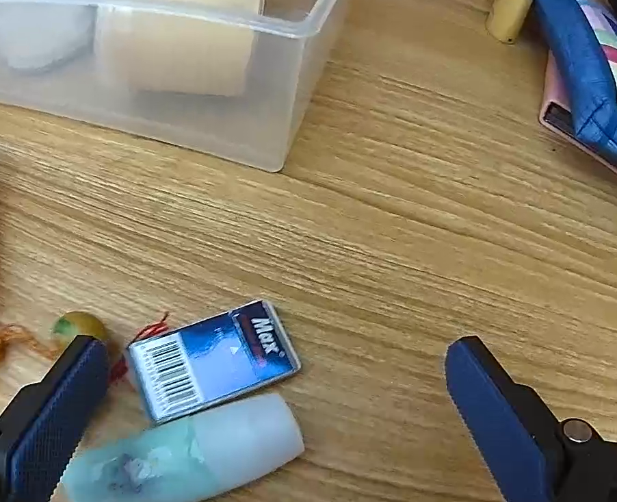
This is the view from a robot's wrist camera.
[INFO] camera range to the spot at pixel column 398, row 193: 0.18 m
[INFO] the spot at pixel column 238, row 137 camera depth: 0.16 m
[INFO] distance from camera to the spot at pixel column 239, row 212: 0.17 m
[INFO] the spot at pixel column 529, row 33 depth (from camera): 0.29 m
